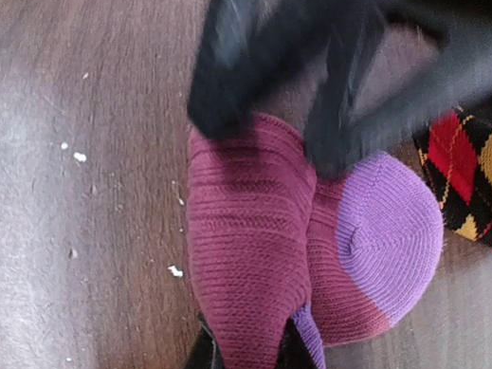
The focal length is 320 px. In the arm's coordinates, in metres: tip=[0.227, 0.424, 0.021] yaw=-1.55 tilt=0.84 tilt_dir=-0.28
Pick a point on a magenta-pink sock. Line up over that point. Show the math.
Magenta-pink sock: at (245, 249)
Going straight down, the gripper lands at: (249, 324)
Gap right in the picture ≈ -0.010 m
Gap up in the picture ≈ 0.023 m
Picture right, in the arm's axes = (cos(yaw), sin(yaw)) = (cos(-1.55), sin(-1.55)) = (0.021, -1.000)
Picture up, in the arm's axes = (-sin(yaw), cos(yaw)) = (1.000, 0.021)
Move = gap right · picture right + gap up · picture up = -0.010 · (0.021, -1.000) + 0.023 · (1.000, 0.021) = (0.023, 0.010) m
Target = tip + move = (0.227, 0.424) + (0.023, 0.010) = (0.250, 0.434) m
Length of the move = √(0.023² + 0.010²) = 0.025 m
Lined up already (within 0.02 m)? 0.025 ≥ 0.02, so no
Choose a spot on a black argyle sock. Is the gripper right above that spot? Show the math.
Black argyle sock: at (486, 183)
Going straight down, the gripper lands at: (249, 324)
Gap right in the picture ≈ 0.112 m
Gap up in the picture ≈ 0.046 m
Picture right, in the arm's axes = (cos(yaw), sin(yaw)) = (cos(-1.55), sin(-1.55)) = (0.021, -1.000)
Picture up, in the arm's axes = (-sin(yaw), cos(yaw)) = (1.000, 0.021)
Move = gap right · picture right + gap up · picture up = 0.112 · (0.021, -1.000) + 0.046 · (1.000, 0.021) = (0.048, -0.111) m
Target = tip + move = (0.227, 0.424) + (0.048, -0.111) = (0.275, 0.313) m
Length of the move = √(0.048² + (-0.111)²) = 0.121 m
Lined up (within 0.02 m)? 0.121 ≥ 0.02, so no
